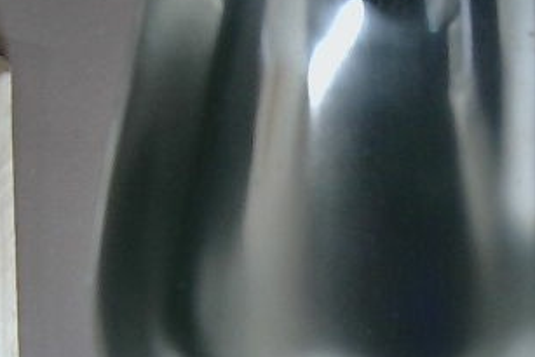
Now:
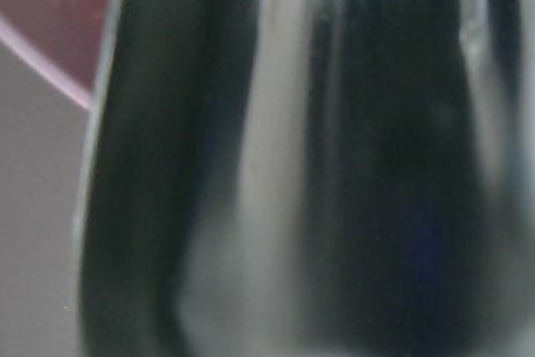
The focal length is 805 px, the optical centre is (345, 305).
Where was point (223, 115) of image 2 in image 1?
moved
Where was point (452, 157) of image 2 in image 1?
moved
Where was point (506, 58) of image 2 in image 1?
moved
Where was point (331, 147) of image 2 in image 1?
moved
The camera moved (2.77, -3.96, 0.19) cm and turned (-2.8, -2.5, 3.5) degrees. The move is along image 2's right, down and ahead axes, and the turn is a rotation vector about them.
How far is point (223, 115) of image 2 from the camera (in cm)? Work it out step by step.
Match in image 1: it moved, so can't triangulate
Depth: about 8.8 cm
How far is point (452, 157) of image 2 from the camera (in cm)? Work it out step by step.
Match in image 1: it moved, so can't triangulate
Depth: about 8.5 cm
